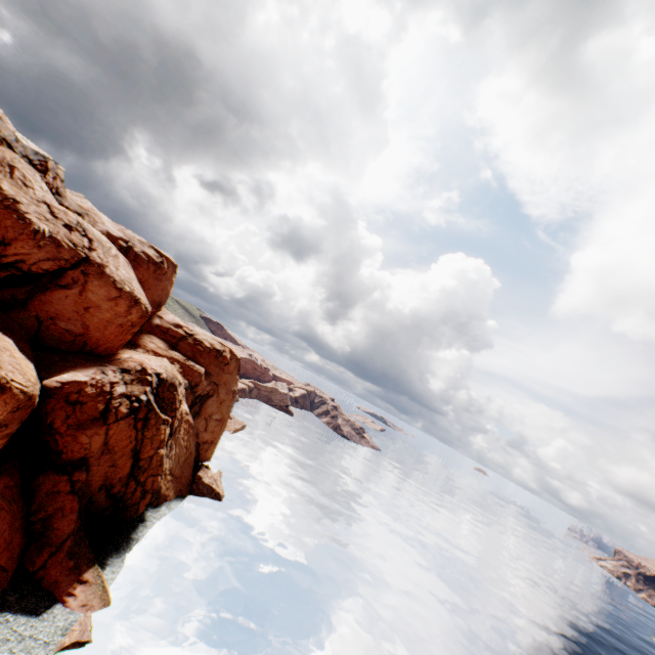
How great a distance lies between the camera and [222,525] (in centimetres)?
4322

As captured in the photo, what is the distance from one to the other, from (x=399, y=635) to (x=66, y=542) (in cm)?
3874

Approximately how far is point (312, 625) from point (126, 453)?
87.4ft

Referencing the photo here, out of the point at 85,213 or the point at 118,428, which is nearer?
the point at 118,428

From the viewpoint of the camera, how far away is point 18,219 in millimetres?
28609

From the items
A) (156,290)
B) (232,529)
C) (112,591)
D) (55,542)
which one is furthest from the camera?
(156,290)

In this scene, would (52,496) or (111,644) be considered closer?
(111,644)

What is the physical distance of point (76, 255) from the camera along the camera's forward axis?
32.2 meters

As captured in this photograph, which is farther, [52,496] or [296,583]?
[296,583]

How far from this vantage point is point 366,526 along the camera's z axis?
216 feet

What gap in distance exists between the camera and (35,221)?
2958 centimetres

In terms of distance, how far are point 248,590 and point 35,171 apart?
48827mm

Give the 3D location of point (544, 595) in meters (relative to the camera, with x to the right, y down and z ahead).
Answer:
(52.92, 65.12, 79.69)

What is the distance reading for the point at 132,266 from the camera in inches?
1654

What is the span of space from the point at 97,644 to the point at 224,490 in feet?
93.8

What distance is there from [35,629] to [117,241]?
3665 cm

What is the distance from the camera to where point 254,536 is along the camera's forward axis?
1745 inches

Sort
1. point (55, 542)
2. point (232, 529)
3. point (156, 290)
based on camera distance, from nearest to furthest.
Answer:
point (55, 542) → point (232, 529) → point (156, 290)

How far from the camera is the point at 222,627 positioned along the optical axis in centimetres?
2939

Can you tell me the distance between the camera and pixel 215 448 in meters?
60.0

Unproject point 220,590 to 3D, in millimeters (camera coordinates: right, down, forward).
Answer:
(-10848, 26627, 33219)

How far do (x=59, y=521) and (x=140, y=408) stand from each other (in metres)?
10.4

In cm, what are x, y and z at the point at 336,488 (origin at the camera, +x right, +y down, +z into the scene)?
(206, 3824, 7769)
